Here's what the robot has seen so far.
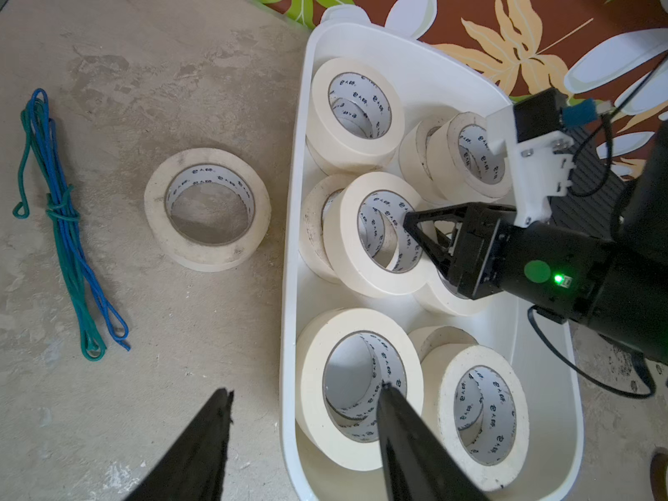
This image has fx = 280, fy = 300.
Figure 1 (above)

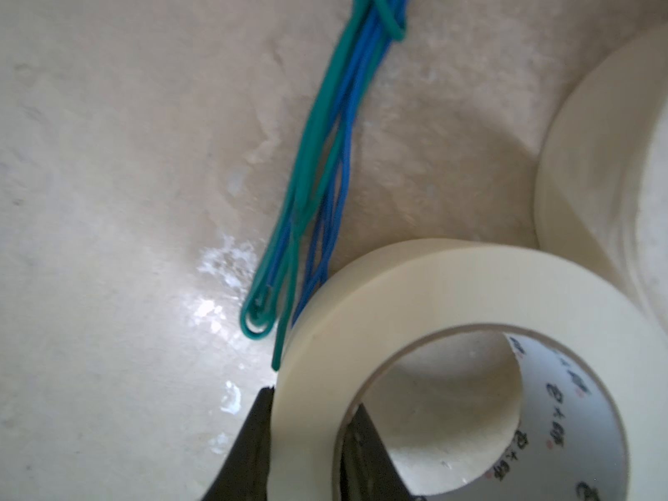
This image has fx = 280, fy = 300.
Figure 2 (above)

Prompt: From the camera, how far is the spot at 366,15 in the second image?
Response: around 10.0 cm

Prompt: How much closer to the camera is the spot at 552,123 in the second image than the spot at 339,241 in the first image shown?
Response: 14.3 cm

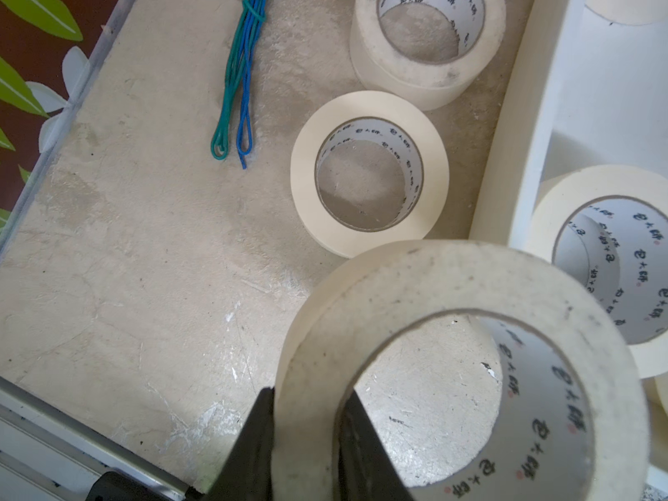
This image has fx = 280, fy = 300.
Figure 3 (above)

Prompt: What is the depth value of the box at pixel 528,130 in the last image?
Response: around 16.6 cm

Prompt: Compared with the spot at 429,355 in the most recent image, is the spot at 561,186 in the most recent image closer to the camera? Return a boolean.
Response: true

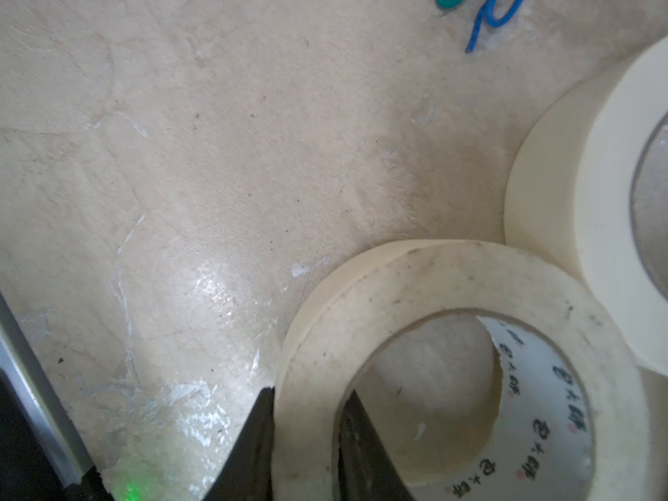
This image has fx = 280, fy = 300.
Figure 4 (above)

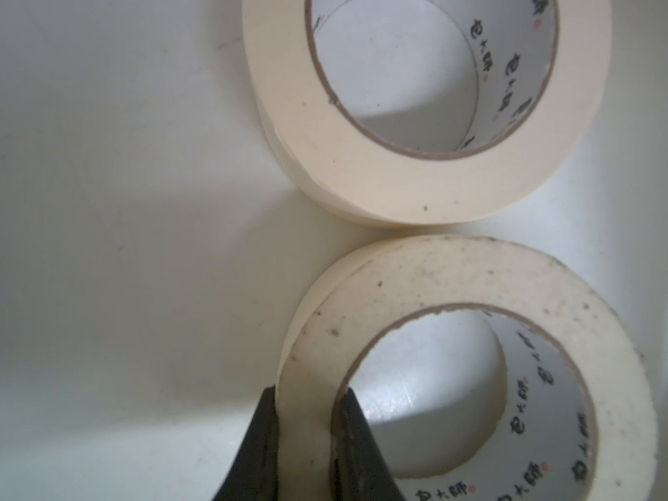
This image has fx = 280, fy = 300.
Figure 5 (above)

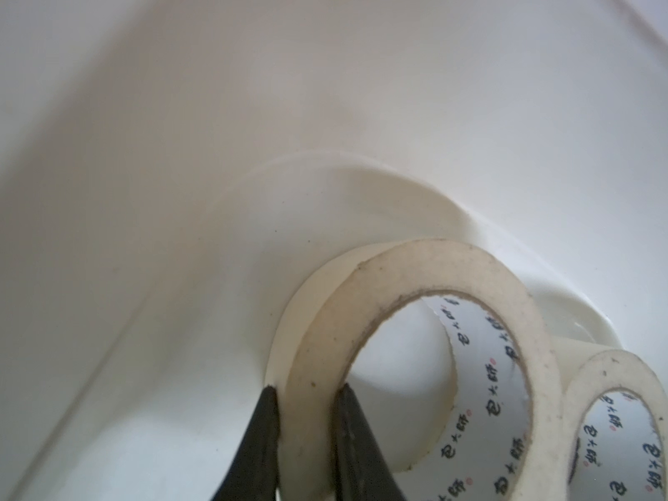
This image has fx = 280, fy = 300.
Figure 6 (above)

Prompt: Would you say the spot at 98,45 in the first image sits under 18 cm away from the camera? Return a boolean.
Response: false

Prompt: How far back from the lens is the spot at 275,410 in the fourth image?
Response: around 7.8 cm

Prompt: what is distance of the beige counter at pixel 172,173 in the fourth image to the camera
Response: around 12.4 cm

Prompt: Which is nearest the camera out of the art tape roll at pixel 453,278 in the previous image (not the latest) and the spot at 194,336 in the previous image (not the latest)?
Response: the art tape roll at pixel 453,278 in the previous image (not the latest)

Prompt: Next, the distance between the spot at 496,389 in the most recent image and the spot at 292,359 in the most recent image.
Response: around 9.5 cm

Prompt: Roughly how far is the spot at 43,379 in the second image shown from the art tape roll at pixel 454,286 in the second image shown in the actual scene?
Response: around 17.1 cm

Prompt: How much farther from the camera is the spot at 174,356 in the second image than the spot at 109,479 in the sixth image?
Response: 3.0 cm

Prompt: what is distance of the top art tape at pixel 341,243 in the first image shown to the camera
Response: around 25.4 cm

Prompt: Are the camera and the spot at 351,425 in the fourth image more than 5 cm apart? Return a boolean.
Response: true

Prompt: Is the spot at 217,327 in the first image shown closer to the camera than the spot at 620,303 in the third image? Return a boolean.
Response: false

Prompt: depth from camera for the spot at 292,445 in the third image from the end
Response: around 7.6 cm

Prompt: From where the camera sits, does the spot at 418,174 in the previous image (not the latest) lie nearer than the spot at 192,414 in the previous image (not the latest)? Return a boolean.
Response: true

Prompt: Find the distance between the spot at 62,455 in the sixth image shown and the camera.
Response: around 8.6 cm

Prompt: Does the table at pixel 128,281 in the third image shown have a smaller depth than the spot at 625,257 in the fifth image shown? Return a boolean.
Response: false

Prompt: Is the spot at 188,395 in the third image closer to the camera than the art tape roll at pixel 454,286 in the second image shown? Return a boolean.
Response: false

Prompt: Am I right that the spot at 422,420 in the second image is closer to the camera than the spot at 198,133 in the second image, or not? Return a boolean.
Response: false

